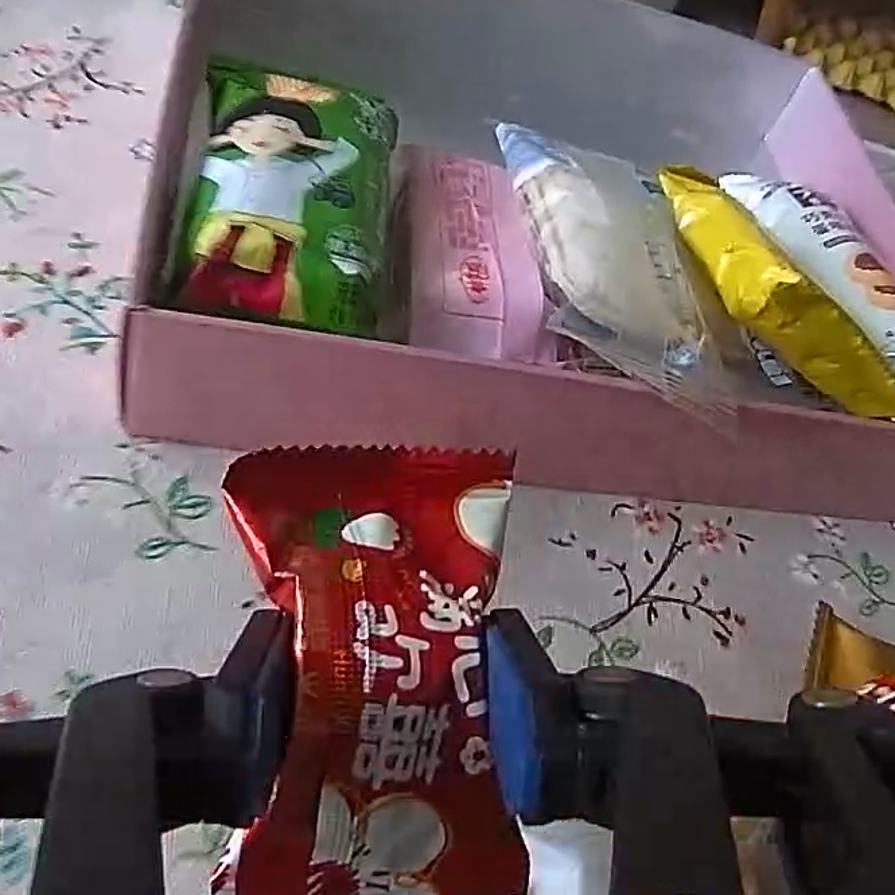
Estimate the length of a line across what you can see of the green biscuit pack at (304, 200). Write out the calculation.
Real size: about 4.7 cm
Edge pixels: (196, 183), (388, 213)
Size in pixels = sqrt((388 - 196)^2 + (213 - 183)^2) = 194 px
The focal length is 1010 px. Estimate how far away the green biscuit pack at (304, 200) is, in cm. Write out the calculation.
Distance from the camera = focal length * real size / size in pixels = 1010 * 4.7 / 194 = 24.5 cm
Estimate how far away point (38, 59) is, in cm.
31.4
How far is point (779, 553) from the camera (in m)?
0.266
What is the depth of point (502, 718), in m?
0.126
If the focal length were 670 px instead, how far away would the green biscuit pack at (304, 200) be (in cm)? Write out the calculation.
Distance from the camera = focal length * real size / size in pixels = 670 * 4.7 / 194 = 16.2 cm
